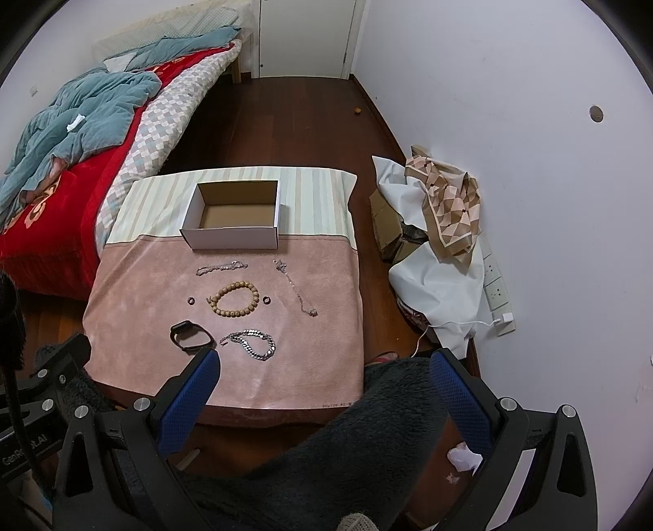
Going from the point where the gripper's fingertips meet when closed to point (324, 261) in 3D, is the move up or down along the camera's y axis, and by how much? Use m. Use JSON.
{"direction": "up", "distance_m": 0.067}

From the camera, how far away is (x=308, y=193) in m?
0.557

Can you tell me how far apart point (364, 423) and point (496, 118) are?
93.0 cm

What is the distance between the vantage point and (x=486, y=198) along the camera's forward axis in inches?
28.10

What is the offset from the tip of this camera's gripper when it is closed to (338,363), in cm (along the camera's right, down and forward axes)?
(2.2, 10.7, 27.5)

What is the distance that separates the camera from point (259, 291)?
44.2cm

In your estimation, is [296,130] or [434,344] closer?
[434,344]

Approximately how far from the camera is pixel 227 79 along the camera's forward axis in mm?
1710

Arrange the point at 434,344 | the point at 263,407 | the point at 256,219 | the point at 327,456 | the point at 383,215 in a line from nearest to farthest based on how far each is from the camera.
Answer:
the point at 327,456 < the point at 263,407 < the point at 256,219 < the point at 434,344 < the point at 383,215

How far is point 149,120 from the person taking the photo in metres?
0.612

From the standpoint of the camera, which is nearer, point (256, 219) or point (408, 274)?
point (256, 219)

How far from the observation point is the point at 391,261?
3.322ft

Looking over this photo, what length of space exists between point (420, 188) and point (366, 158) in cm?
56.3

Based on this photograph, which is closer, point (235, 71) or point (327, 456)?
point (327, 456)

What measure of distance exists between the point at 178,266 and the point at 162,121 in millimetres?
647

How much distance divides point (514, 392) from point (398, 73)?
170.0 cm

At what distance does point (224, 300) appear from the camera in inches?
16.74

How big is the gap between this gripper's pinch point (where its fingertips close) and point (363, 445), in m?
0.241

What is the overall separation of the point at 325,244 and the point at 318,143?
1128mm

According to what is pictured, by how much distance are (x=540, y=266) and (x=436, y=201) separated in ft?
1.562

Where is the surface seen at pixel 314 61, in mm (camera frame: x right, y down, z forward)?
(-97, -2032, 1714)

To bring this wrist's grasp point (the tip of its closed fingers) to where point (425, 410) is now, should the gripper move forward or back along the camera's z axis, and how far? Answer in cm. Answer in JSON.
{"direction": "forward", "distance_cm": 15.9}

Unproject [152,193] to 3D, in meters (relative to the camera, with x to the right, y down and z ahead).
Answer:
(-0.445, -0.217, 0.514)

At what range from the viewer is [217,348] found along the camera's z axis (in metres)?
0.388

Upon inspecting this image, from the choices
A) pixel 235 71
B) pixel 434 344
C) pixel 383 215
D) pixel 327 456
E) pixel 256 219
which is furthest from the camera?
pixel 235 71

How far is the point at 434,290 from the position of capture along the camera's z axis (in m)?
0.788

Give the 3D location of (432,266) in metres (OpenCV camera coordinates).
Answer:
(0.376, -0.037, 0.824)
